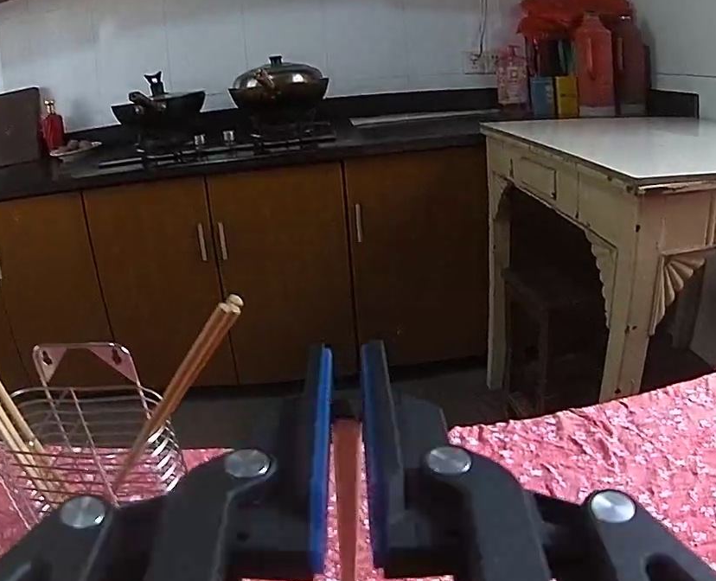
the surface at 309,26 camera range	1.7 m.
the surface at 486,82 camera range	1.9 m.
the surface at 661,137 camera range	1.0 m.
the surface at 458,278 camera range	1.6 m.
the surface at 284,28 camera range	1.7 m.
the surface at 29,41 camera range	1.6 m.
